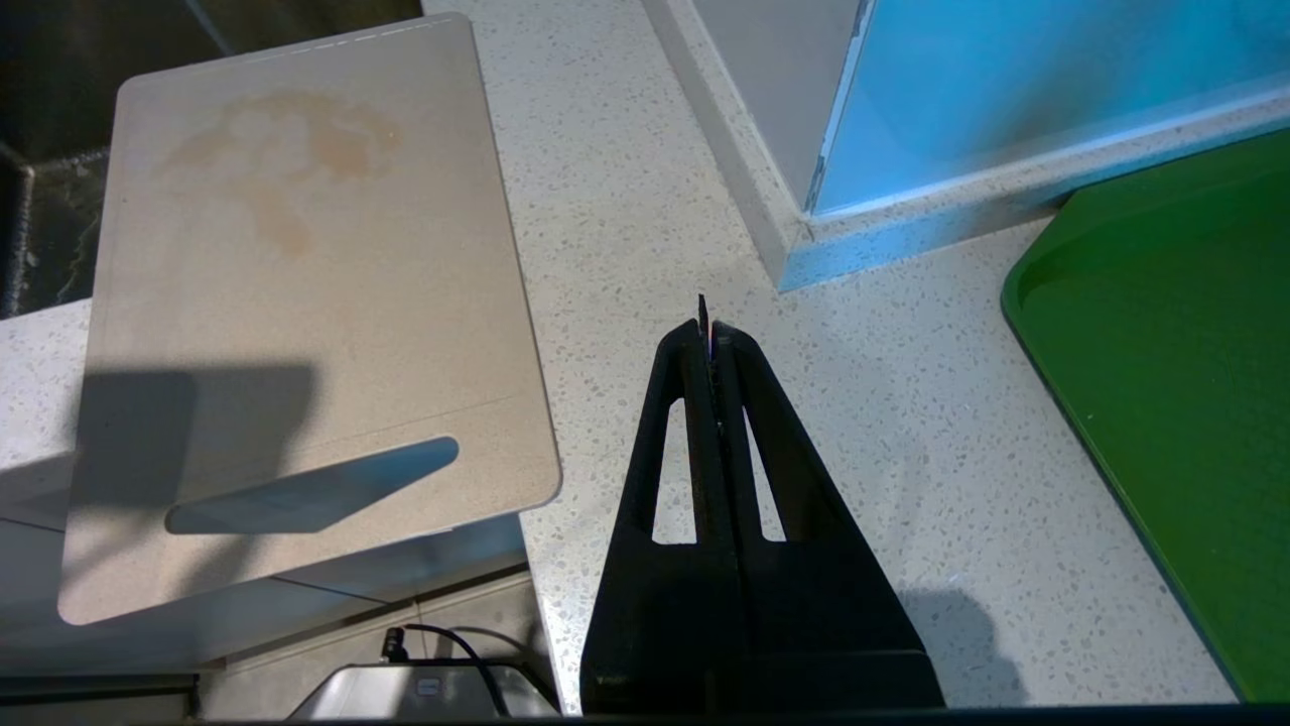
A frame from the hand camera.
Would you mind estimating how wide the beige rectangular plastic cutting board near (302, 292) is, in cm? Approx. 25.8 centimeters.
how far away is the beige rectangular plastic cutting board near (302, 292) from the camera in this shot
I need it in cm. Approx. 38.8 centimeters.
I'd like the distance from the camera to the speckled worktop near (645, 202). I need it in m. Approx. 0.408 meters.
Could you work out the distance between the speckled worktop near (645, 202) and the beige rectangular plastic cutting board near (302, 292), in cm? Approx. 21.6 centimeters.
